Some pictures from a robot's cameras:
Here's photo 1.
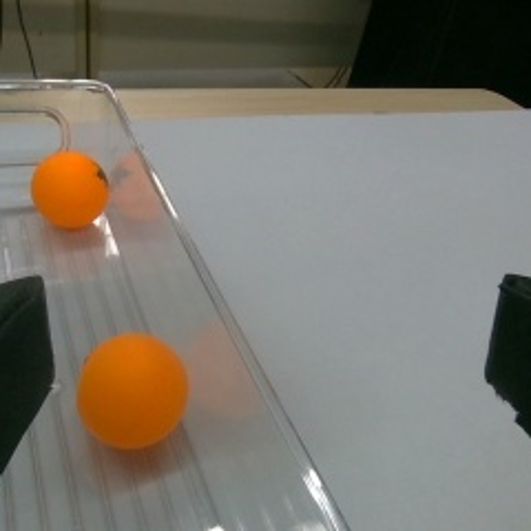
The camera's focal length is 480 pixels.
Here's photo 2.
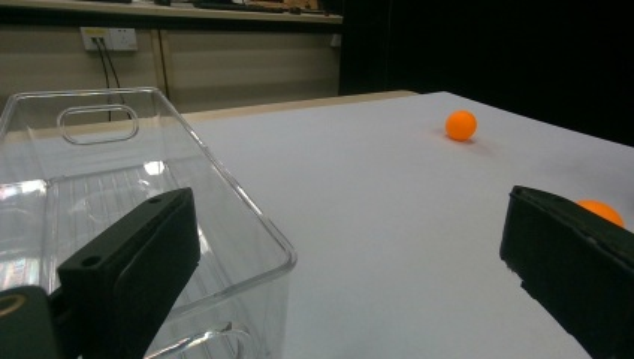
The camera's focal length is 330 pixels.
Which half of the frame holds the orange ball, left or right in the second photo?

Right

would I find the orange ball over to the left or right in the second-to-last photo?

Left

